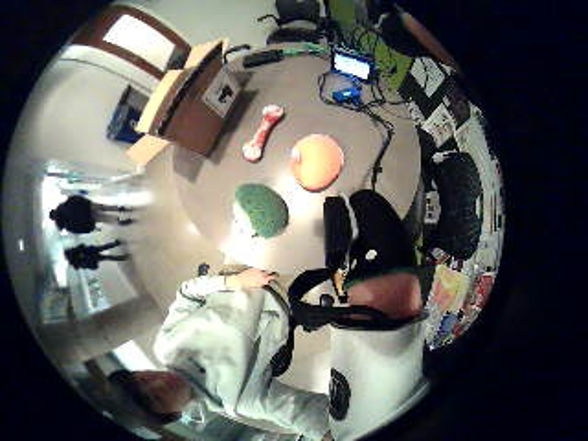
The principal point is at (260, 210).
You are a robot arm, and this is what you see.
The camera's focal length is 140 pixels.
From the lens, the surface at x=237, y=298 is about 20.0 inches away.
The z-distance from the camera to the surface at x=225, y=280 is 22.0 inches.
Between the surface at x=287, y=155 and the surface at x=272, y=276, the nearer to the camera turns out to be the surface at x=287, y=155.
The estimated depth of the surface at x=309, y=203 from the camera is 14.3 inches.
